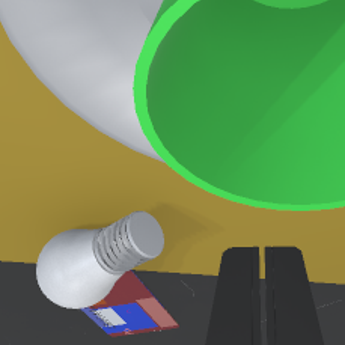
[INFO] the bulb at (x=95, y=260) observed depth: 12 inches.
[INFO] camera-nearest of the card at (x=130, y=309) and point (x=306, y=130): Point (x=306, y=130).
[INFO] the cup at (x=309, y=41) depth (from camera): 8 inches.
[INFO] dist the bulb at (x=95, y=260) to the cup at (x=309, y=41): 6 inches.
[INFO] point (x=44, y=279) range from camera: 13 inches.
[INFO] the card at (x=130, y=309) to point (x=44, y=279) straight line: 4 inches.
